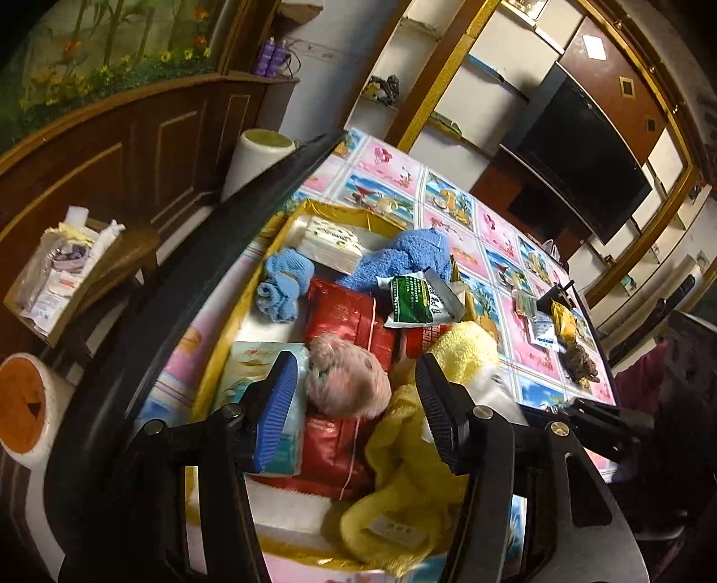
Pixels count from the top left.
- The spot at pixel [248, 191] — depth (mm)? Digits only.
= 303
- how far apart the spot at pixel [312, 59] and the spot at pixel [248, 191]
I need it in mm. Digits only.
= 1492
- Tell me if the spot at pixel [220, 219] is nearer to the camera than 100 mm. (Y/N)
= N
